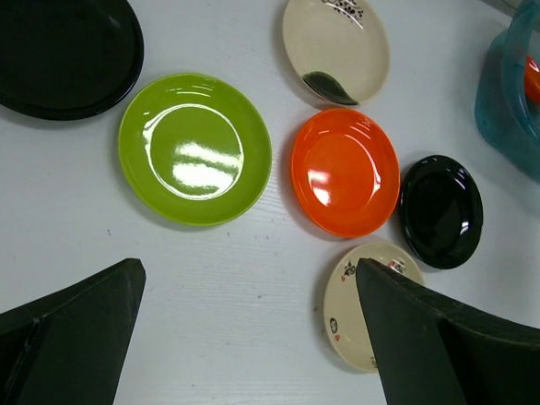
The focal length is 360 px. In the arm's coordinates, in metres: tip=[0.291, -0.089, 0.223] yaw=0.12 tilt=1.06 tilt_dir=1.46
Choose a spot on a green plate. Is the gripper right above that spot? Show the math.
Green plate: pixel (195, 151)
Going straight down, the gripper lands at: (171, 268)
Error right in the picture: about 0.020 m
Error up in the picture: about 0.114 m
Picture right, in the arm's axes = (cos(yaw), sin(yaw)) = (cos(0.12), sin(0.12)) = (0.993, 0.120)
Picture up, in the arm's axes = (-sin(yaw), cos(yaw)) = (-0.120, 0.993)
Move = error right * picture right + error up * picture up = 0.020 * (0.993, 0.120) + 0.114 * (-0.120, 0.993) = (0.006, 0.116) m
New position = tip + move = (0.291, -0.089) + (0.006, 0.116) = (0.297, 0.027) m
Length of the move = sqrt(0.006^2 + 0.116^2) = 0.116 m
Lined up (within 0.02 m)? 0.116 >= 0.02, so no
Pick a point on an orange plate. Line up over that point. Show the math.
Orange plate: pixel (345, 165)
Going straight down, the gripper lands at: (171, 268)
Error right in the picture: about 0.199 m
Error up in the picture: about 0.120 m
Picture right, in the arm's axes = (cos(yaw), sin(yaw)) = (cos(0.12), sin(0.12)) = (0.993, 0.120)
Picture up, in the arm's axes = (-sin(yaw), cos(yaw)) = (-0.120, 0.993)
Move = error right * picture right + error up * picture up = 0.199 * (0.993, 0.120) + 0.120 * (-0.120, 0.993) = (0.183, 0.143) m
New position = tip + move = (0.291, -0.089) + (0.183, 0.143) = (0.474, 0.054) m
Length of the move = sqrt(0.183^2 + 0.143^2) = 0.232 m
Lined up before the move (within 0.02 m)? 0.232 >= 0.02, so no
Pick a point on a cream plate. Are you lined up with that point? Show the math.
Cream plate: pixel (336, 43)
Going straight down, the gripper lands at: (171, 268)
Error right in the picture: about 0.190 m
Error up in the picture: about 0.272 m
Picture right, in the arm's axes = (cos(yaw), sin(yaw)) = (cos(0.12), sin(0.12)) = (0.993, 0.120)
Picture up, in the arm's axes = (-sin(yaw), cos(yaw)) = (-0.120, 0.993)
Move = error right * picture right + error up * picture up = 0.190 * (0.993, 0.120) + 0.272 * (-0.120, 0.993) = (0.156, 0.293) m
New position = tip + move = (0.291, -0.089) + (0.156, 0.293) = (0.447, 0.204) m
Length of the move = sqrt(0.156^2 + 0.293^2) = 0.332 m
Lined up (within 0.02 m)? 0.332 >= 0.02, so no
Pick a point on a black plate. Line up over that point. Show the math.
Black plate: pixel (440, 207)
Going straight down, the gripper lands at: (171, 268)
Error right in the picture: about 0.350 m
Error up in the picture: about 0.080 m
Picture right, in the arm's axes = (cos(yaw), sin(yaw)) = (cos(0.12), sin(0.12)) = (0.993, 0.120)
Picture up, in the arm's axes = (-sin(yaw), cos(yaw)) = (-0.120, 0.993)
Move = error right * picture right + error up * picture up = 0.350 * (0.993, 0.120) + 0.080 * (-0.120, 0.993) = (0.338, 0.121) m
New position = tip + move = (0.291, -0.089) + (0.338, 0.121) = (0.629, 0.032) m
Length of the move = sqrt(0.338^2 + 0.121^2) = 0.359 m
Lined up before the move (within 0.02 m)? 0.359 >= 0.02, so no
